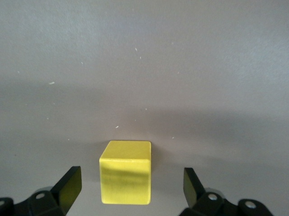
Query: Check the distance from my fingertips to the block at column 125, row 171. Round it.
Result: 1 cm.
